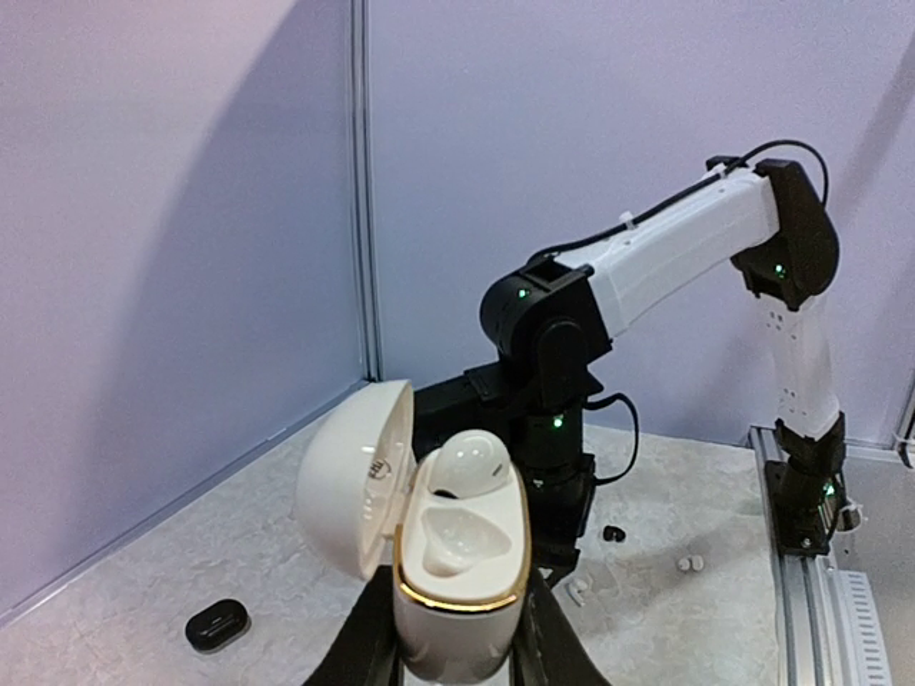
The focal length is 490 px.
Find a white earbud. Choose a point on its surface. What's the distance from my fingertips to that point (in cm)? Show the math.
Where the fingertips would meet: pixel (455, 587), depth ~ 9.3 cm
White earbud: pixel (472, 465), depth ~ 9.3 cm
Ahead = object depth - fingertip depth = 9.3 - 9.3 = 0.0 cm
Right of the fingertips ~ 0.3 cm
Down from the fingertips ~ -2.7 cm
Total distance = sqrt(ahead**2 + right**2 + down**2) = sqrt(0.0**2 + 0.3**2 + (-2.7)**2) = 2.7 cm
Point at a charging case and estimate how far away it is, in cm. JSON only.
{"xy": [350, 470], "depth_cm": 7.7}
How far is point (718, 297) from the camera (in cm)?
67.7
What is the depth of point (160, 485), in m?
0.559
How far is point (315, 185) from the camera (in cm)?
78.7
